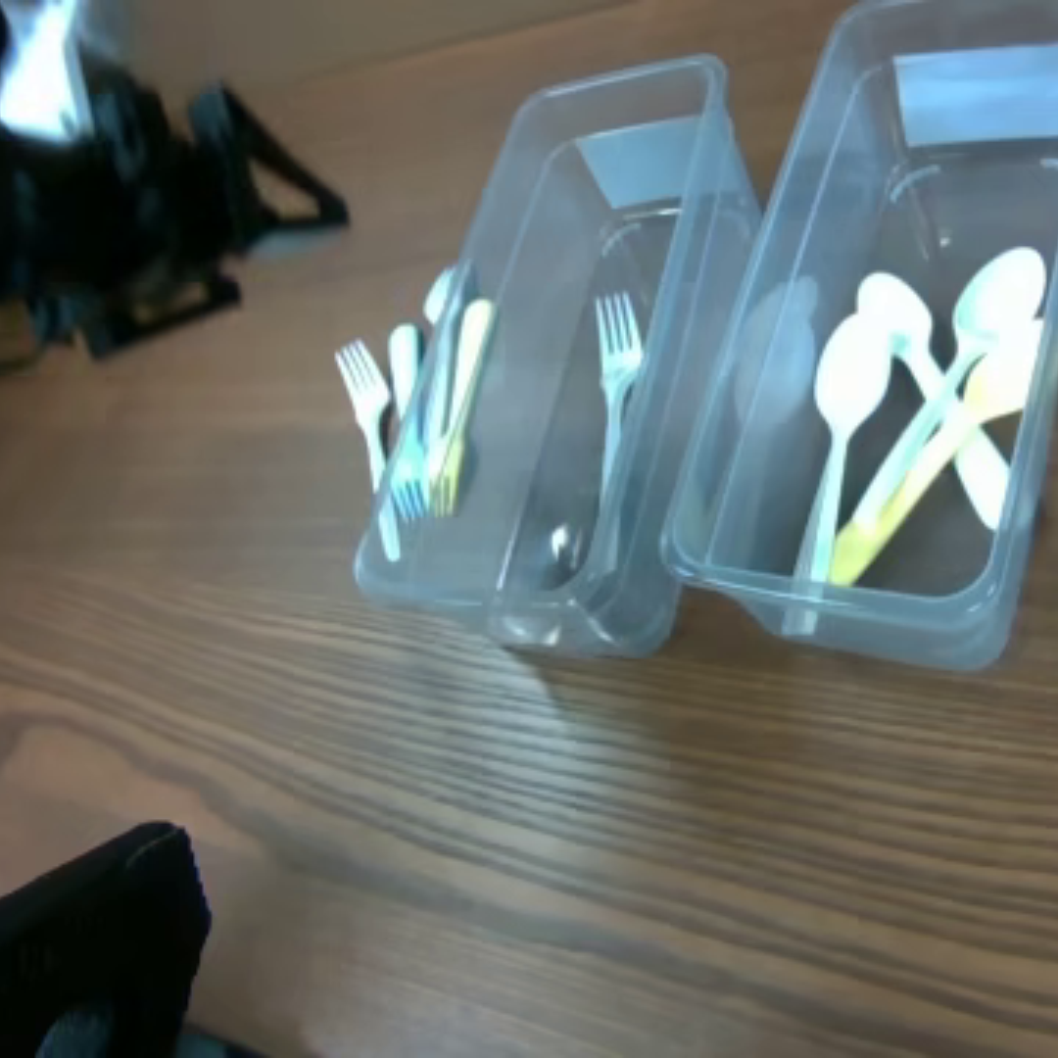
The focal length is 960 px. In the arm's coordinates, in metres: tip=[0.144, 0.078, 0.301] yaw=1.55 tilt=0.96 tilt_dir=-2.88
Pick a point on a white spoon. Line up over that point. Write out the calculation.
White spoon: pixel (856, 357)
Spot straight below the gripper: (977, 984)
Error right in the image ≈ -0.019 m
Error up in the image ≈ 0.284 m
Image right, in the arm's axes = (cos(yaw), sin(yaw)) = (cos(1.55), sin(1.55)) = (0.021, 1.000)
Image up, in the arm's axes = (-sin(yaw), cos(yaw)) = (-1.000, 0.021)
Move = error right × image right + error up × image up = -0.019 × (0.021, 1.000) + 0.284 × (-1.000, 0.021) = (-0.284, -0.013) m
Goal = tip + move = (0.144, 0.078) + (-0.284, -0.013) = (-0.140, 0.065) m
Length of the move = √((-0.284)² + (-0.013)²) = 0.284 m
Already lined up (within 0.02 m)? 0.284 ≥ 0.02, so no
